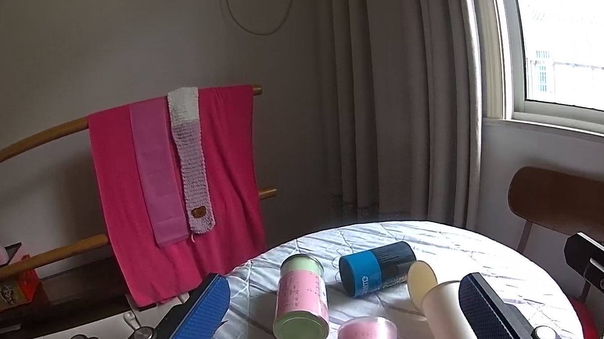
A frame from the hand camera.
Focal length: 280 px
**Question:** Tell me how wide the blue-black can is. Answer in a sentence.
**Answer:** The blue-black can has a width of 6.1 cm.

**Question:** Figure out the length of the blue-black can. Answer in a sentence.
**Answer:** At its longest, the blue-black can measures roughly 11.7 cm.

